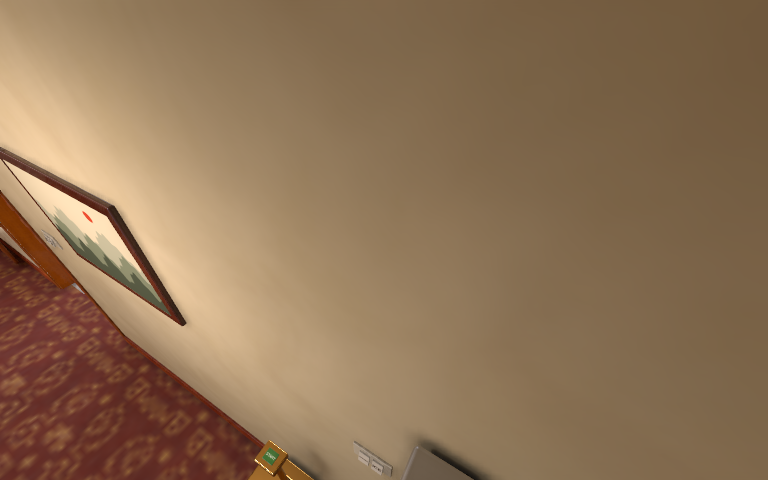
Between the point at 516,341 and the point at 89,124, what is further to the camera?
the point at 89,124

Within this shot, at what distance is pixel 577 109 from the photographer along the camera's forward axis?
214 mm

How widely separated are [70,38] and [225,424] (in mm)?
2331

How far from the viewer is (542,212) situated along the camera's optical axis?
10.44 inches

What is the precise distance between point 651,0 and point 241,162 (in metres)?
0.45

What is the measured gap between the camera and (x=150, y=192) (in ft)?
2.16

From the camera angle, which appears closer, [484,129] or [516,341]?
[484,129]

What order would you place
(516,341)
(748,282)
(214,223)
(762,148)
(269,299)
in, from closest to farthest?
(762,148) < (748,282) < (516,341) < (214,223) < (269,299)

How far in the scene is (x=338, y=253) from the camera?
444 mm

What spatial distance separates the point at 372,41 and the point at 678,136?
0.764 ft

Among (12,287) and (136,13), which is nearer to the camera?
(136,13)

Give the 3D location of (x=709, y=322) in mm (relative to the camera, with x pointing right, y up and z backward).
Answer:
(265, -67, -247)

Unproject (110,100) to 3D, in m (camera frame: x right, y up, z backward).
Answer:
(-0.478, 0.244, -0.530)

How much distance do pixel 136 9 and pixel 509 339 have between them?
0.61 meters

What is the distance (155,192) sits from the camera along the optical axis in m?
0.65

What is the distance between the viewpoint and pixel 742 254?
0.21m

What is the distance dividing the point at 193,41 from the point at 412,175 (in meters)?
0.31

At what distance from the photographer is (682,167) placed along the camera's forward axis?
8.00 inches

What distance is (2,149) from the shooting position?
107.0cm

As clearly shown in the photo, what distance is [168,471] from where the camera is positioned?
1.87 meters

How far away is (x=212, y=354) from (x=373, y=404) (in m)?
0.87

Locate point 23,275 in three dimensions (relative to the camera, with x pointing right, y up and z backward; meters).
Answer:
(-3.667, -0.361, -3.086)

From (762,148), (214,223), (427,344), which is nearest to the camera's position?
(762,148)
